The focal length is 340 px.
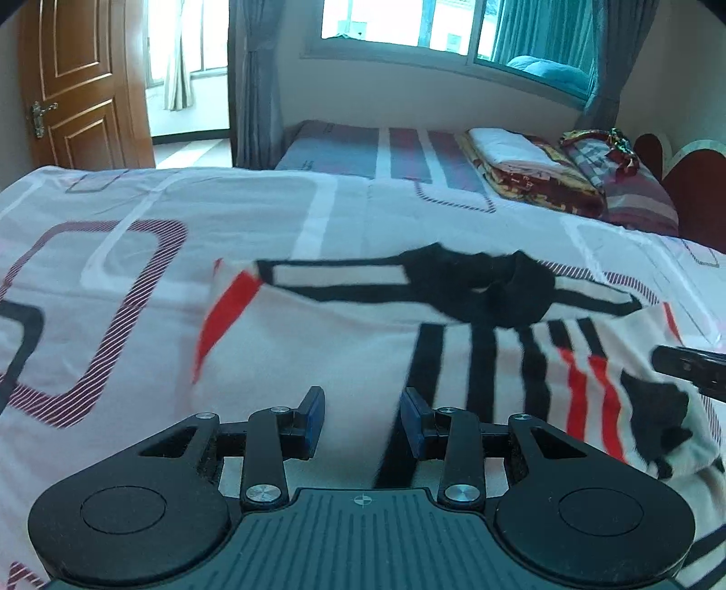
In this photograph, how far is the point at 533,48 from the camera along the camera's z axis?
6.655 feet

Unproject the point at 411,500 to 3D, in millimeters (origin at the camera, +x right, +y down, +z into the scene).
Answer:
(9, 37, 59)

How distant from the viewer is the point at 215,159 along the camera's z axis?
2.47 meters

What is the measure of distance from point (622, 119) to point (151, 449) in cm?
229.5

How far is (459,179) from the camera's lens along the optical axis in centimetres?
118.1

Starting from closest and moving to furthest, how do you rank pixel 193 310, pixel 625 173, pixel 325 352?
pixel 325 352 → pixel 193 310 → pixel 625 173

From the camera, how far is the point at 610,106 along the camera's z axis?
125.3 centimetres

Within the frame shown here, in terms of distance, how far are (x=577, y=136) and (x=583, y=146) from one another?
0.290 ft

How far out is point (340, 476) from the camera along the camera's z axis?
0.499 feet

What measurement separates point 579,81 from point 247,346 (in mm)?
2492

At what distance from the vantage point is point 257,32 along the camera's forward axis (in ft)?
3.73

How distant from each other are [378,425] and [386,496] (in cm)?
11.3

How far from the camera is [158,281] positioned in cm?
26.2

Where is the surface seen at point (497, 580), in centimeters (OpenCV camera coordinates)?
(2.1, 4.1, 3.8)

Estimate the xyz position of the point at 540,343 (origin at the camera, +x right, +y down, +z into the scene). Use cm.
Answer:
(13.3, 2.2, 23.2)

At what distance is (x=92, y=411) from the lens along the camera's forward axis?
17.2 cm

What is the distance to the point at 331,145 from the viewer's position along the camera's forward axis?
1.32 m

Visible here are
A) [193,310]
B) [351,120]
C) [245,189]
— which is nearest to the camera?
[193,310]

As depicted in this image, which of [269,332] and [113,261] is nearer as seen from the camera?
[269,332]

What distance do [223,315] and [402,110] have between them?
1.72 meters

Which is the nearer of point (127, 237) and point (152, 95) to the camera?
point (127, 237)

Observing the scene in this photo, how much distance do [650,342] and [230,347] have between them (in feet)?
1.21

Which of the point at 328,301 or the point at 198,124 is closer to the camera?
the point at 328,301
